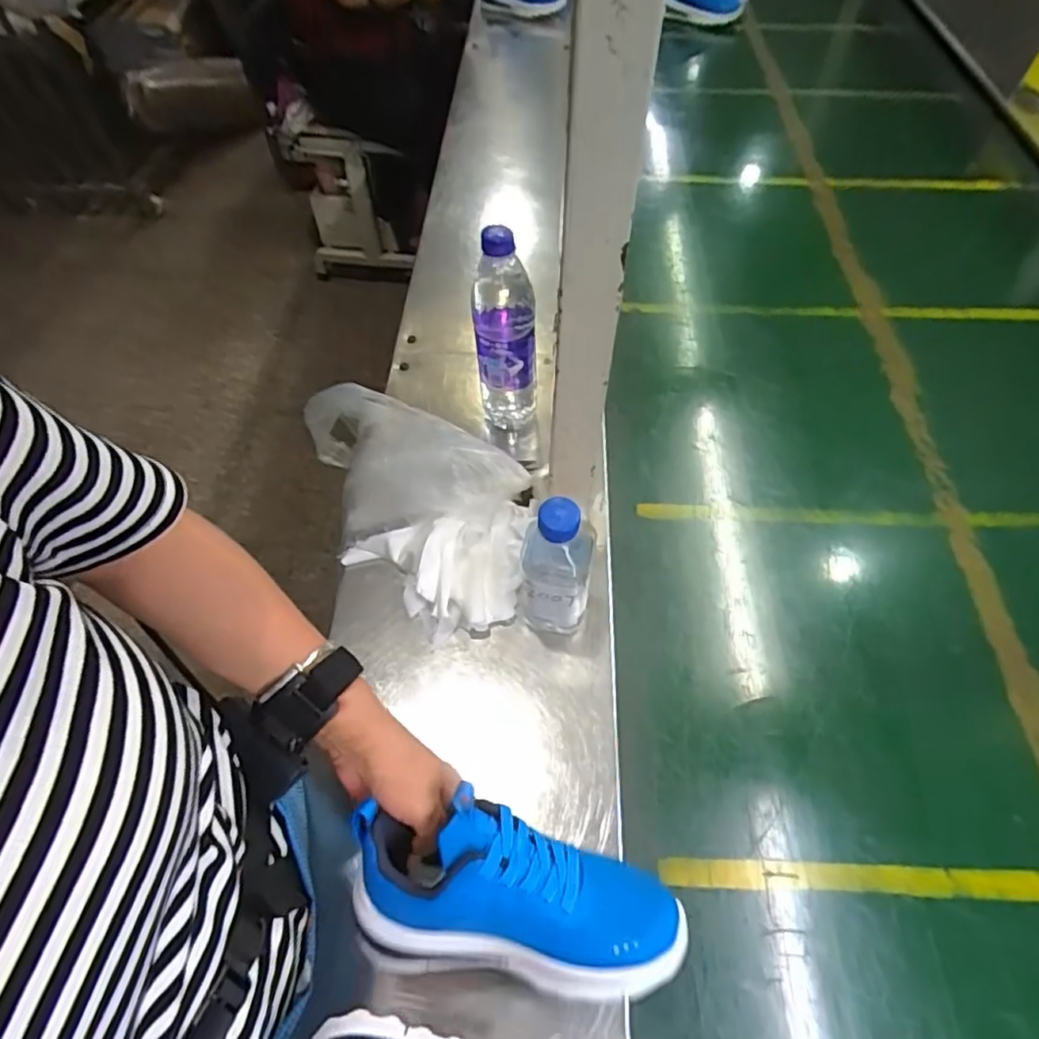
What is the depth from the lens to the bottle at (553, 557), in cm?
52.7
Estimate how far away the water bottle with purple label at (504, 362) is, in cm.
65.0
